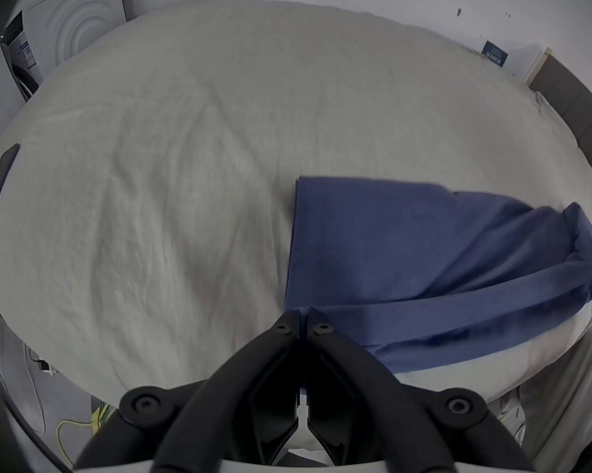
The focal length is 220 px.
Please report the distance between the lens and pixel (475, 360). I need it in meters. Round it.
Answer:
about 0.15 meters
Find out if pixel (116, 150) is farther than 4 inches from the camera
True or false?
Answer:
true
